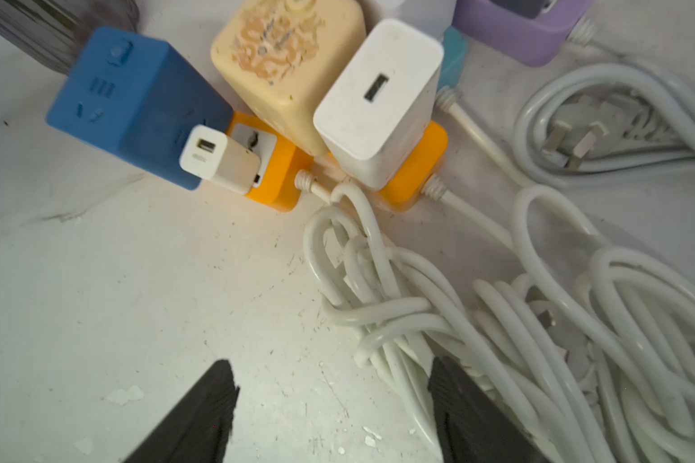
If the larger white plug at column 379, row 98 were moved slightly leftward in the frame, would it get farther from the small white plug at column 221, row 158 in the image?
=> No.
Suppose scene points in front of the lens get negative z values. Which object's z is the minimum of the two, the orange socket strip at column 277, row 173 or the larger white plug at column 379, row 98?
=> The orange socket strip.
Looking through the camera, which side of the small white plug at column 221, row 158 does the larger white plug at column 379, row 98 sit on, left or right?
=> Right.
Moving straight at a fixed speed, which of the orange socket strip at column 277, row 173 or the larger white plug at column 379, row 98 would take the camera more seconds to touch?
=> The orange socket strip.
